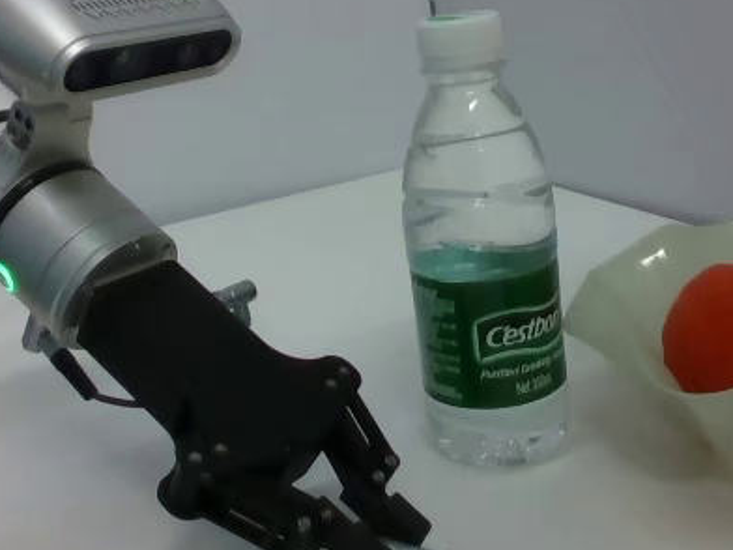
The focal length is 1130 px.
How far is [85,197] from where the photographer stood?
410mm

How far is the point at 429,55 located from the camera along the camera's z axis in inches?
16.42

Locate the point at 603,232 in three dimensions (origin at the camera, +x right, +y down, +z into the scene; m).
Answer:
(0.153, -0.027, 0.732)

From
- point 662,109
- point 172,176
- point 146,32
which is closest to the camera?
point 146,32

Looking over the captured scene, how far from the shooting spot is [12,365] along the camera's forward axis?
2.098 feet

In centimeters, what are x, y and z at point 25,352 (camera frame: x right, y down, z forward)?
(-19.6, 4.4, 65.6)

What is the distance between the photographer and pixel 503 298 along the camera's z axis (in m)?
0.426

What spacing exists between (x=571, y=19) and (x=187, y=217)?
34.0 centimetres

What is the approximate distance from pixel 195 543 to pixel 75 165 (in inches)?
5.85

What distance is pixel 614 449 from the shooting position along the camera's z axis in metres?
0.459

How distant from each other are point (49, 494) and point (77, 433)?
0.059m

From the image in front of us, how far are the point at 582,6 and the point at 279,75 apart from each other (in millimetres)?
258

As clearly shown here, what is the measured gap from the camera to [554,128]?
83.7 cm

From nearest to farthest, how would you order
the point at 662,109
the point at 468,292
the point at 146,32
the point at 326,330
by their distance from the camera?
1. the point at 146,32
2. the point at 468,292
3. the point at 326,330
4. the point at 662,109

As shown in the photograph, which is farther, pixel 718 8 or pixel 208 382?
pixel 718 8

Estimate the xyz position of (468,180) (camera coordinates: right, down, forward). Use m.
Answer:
(0.038, -0.035, 0.420)

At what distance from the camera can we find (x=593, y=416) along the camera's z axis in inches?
19.28

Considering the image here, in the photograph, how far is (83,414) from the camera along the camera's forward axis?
1.848 feet

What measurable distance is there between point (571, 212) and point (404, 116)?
225 millimetres

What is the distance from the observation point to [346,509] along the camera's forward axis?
0.436 m

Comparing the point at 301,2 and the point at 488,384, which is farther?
the point at 301,2

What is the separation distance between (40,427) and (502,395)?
0.242 metres
